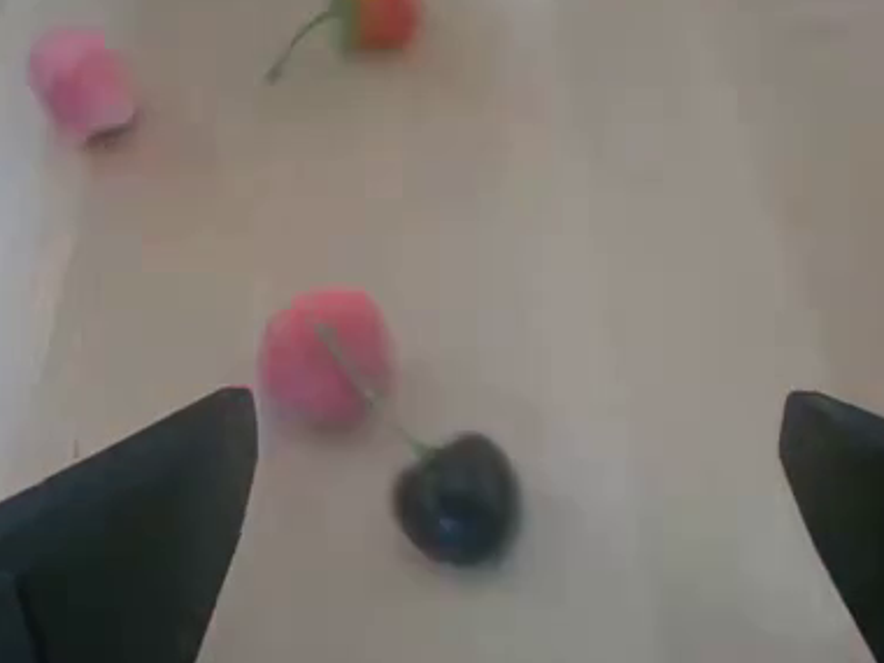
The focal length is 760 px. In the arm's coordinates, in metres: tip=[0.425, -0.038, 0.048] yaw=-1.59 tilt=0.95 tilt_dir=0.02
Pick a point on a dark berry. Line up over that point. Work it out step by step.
Dark berry: at (457, 494)
Spot straight below the gripper: (508, 544)
Error right in the image ≈ -0.010 m
Error up in the image ≈ 0.008 m
Image right, in the arm's axes = (cos(yaw), sin(yaw)) = (cos(-1.59), sin(-1.59)) = (-0.019, -1.000)
Image up, in the arm's axes = (-sin(yaw), cos(yaw)) = (1.000, -0.019)
Move = error right × image right + error up × image up = -0.010 × (-0.019, -1.000) + 0.008 × (1.000, -0.019) = (0.008, 0.010) m
New position = tip + move = (0.425, -0.038) + (0.008, 0.010) = (0.433, -0.028) m
Distance to move = √(0.008² + 0.010²) = 0.013 m
Lined up to begin with (within 0.02 m)? 0.013 < 0.02, so yes
